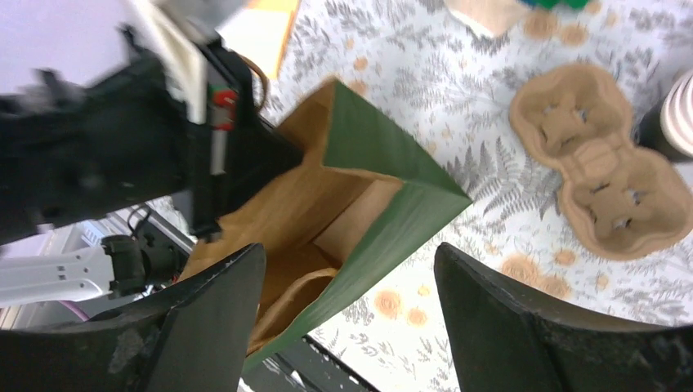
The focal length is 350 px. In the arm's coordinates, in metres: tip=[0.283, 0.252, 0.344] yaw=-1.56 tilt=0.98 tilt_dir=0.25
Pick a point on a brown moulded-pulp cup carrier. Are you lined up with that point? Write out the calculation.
Brown moulded-pulp cup carrier: pixel (624, 193)
Spot straight below the gripper: (437, 228)
Error right in the image ≈ 0.208 m
Error up in the image ≈ 0.039 m
Image right, in the arm's axes = (cos(yaw), sin(yaw)) = (cos(-1.56), sin(-1.56)) = (0.011, -1.000)
Image up, in the arm's axes = (-sin(yaw), cos(yaw)) = (1.000, 0.011)
Move = error right × image right + error up × image up = 0.208 × (0.011, -1.000) + 0.039 × (1.000, 0.011) = (0.041, -0.208) m
Target = tip + move = (0.283, 0.252) + (0.041, -0.208) = (0.324, 0.044) m
Distance to move = √(0.041² + (-0.208)²) = 0.212 m
Lined up (within 0.02 m)? 0.212 ≥ 0.02, so no
